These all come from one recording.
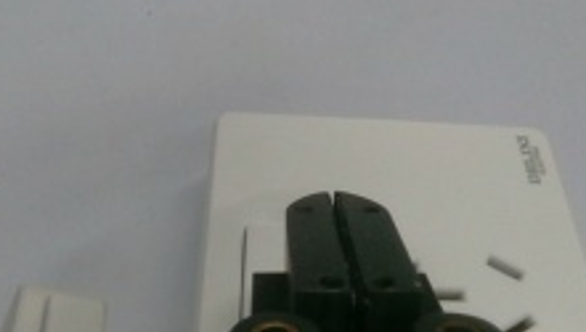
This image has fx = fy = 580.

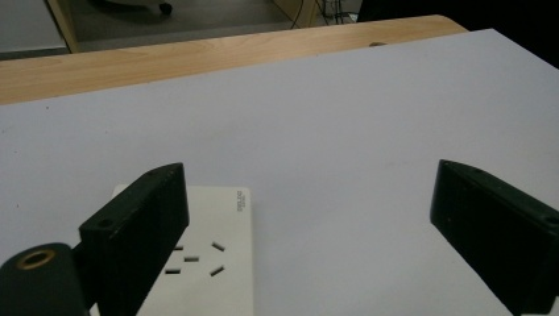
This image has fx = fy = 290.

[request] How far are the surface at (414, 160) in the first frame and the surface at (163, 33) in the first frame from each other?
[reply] 4.1 in
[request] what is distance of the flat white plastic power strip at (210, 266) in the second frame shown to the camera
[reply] 6.2 in
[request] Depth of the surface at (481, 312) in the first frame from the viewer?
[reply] 4.7 in
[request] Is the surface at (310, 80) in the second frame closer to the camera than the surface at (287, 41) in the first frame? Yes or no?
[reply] no
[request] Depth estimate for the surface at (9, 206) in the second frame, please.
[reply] 7.2 in
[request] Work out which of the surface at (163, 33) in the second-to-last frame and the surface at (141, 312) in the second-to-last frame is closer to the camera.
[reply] the surface at (141, 312) in the second-to-last frame
